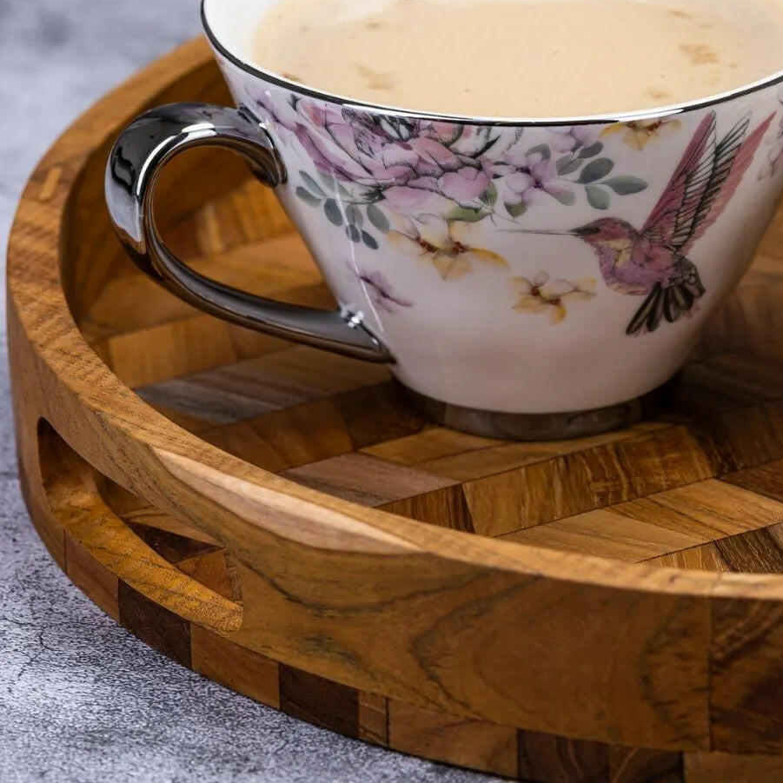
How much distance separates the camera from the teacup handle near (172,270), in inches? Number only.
16.7
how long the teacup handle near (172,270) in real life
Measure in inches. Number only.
2.2
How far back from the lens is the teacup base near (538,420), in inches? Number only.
17.4
